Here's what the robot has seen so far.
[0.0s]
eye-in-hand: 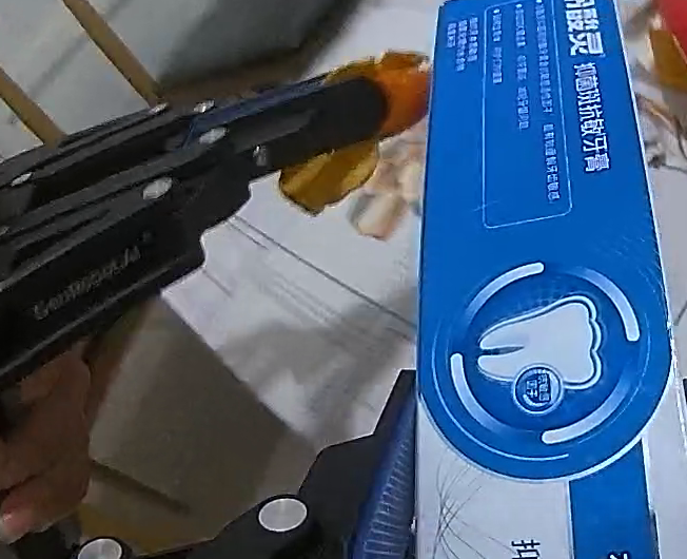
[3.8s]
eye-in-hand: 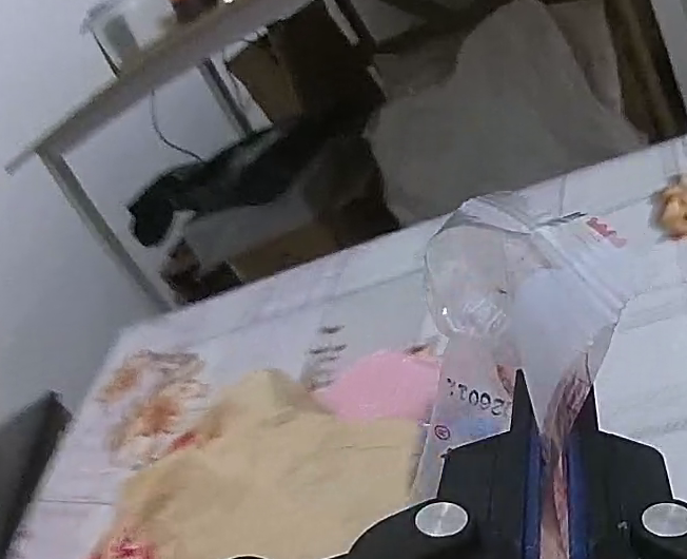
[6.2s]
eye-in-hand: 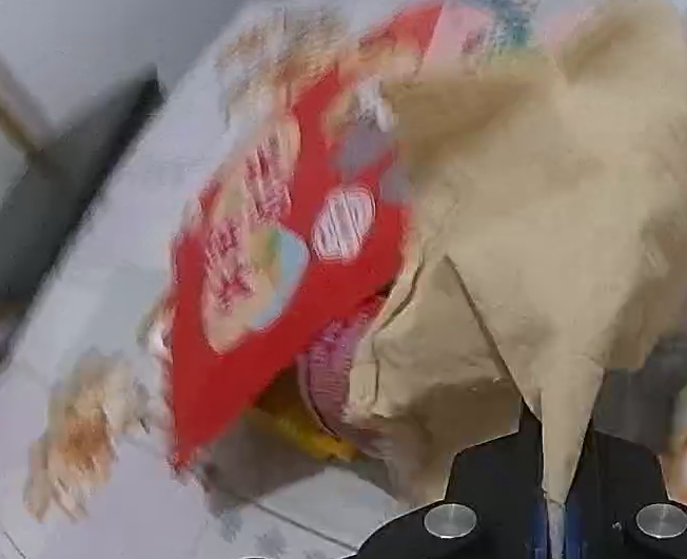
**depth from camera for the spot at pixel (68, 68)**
142.8 cm

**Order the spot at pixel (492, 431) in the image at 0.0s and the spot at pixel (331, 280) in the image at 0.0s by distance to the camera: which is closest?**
The spot at pixel (492, 431) in the image at 0.0s

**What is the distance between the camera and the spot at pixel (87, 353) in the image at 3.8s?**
168.7 cm

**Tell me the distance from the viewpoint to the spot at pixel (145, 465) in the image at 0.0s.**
129.8 cm

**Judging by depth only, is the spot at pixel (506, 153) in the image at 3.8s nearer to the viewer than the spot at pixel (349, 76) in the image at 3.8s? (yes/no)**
Yes

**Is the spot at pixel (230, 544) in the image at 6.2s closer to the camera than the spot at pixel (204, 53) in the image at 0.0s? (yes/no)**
Yes

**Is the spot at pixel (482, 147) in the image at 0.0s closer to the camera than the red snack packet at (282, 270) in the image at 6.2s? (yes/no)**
Yes

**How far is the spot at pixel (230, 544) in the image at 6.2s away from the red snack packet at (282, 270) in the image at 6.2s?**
12.0 cm

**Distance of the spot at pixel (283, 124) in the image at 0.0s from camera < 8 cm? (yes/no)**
No

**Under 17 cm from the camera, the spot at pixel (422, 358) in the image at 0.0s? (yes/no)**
Yes

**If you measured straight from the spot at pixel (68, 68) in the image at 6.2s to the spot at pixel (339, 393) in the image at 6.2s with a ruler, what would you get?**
152.1 cm

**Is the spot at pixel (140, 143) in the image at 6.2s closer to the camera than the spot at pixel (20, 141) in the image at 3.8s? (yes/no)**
Yes

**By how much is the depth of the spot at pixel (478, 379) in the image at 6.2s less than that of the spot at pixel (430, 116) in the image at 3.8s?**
108.1 cm

